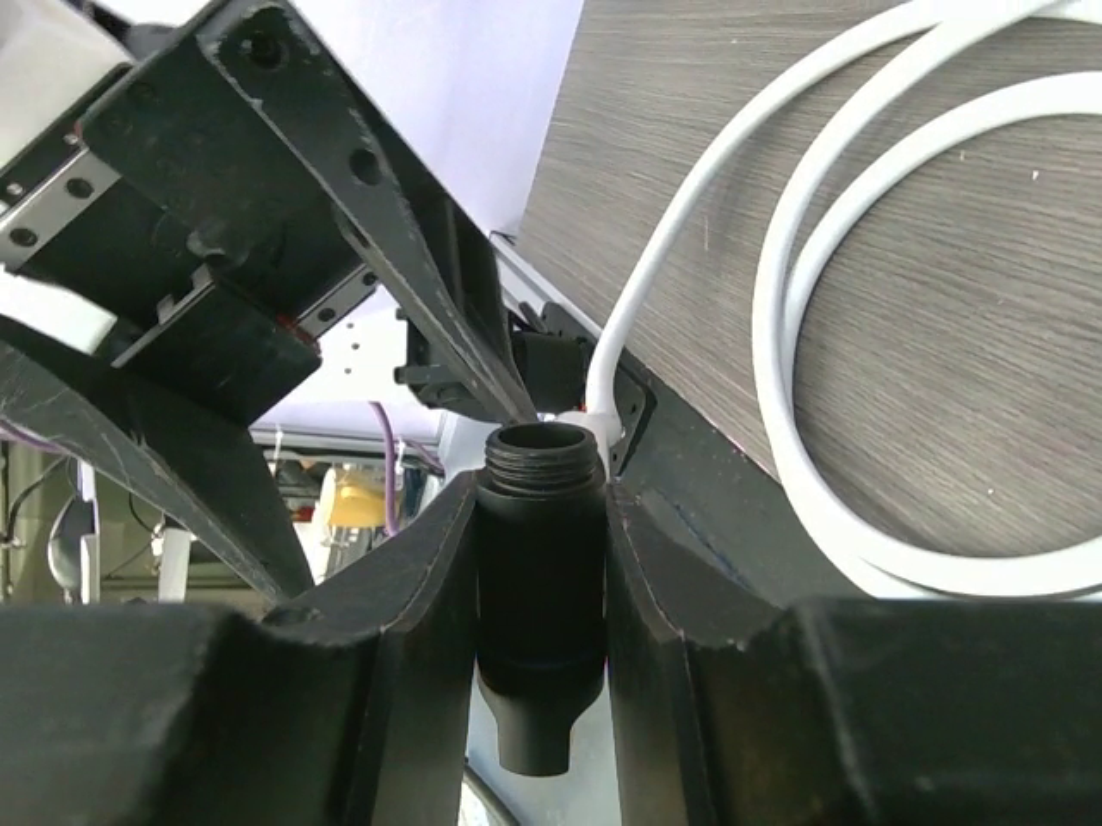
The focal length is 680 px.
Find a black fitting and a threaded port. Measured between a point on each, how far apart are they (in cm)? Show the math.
Black fitting: at (541, 525), depth ~ 11.4 cm
Threaded port: at (548, 456), depth ~ 11.4 cm
Offset across the image ~ 1.2 cm
Depth offset = 11.4 - 11.4 = 0.0 cm
Total distance = sqrt(offset across the image**2 + depth offset**2) = sqrt(1.2**2 + 0.0**2) = 1.2 cm
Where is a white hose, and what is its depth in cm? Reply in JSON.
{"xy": [882, 563], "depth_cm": 27.9}
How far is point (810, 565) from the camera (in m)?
0.33
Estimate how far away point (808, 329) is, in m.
0.35
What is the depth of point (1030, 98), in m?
0.25
